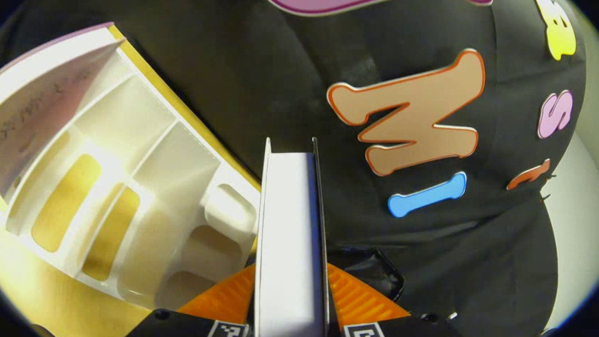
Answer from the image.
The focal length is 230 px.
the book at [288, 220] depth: 0.128 metres
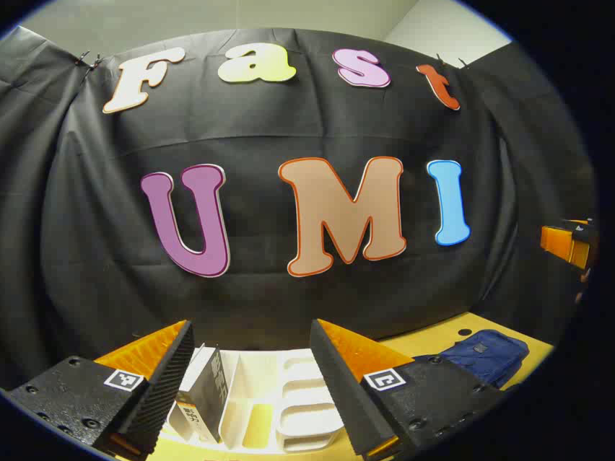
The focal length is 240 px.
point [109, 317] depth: 0.420 metres
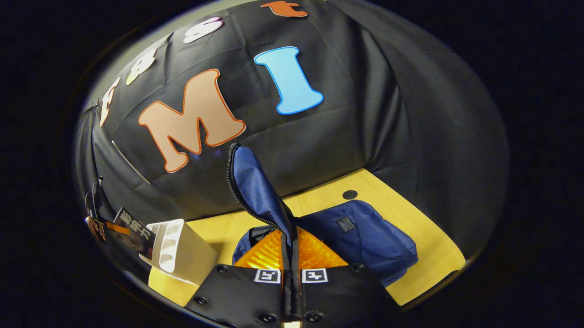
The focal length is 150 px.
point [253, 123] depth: 0.393 metres
